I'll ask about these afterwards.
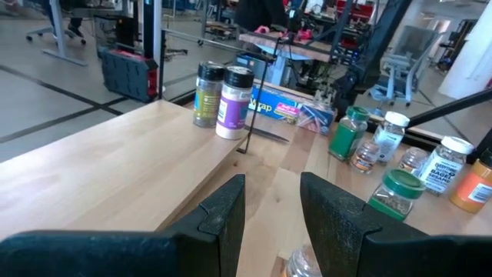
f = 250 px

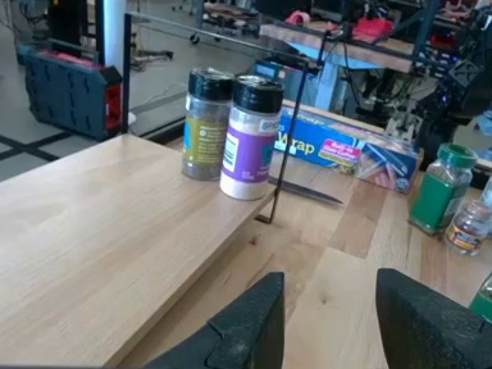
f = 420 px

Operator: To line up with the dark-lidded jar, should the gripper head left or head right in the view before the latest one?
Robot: Right
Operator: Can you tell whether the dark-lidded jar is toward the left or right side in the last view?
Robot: Right
